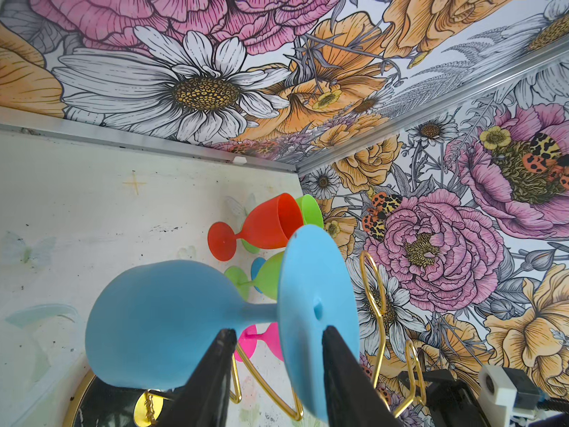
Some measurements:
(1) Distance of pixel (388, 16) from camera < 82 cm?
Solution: Yes
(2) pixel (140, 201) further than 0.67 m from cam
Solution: No
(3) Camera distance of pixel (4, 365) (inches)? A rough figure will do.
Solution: Around 9 in
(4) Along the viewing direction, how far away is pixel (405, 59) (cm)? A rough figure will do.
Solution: Around 45 cm
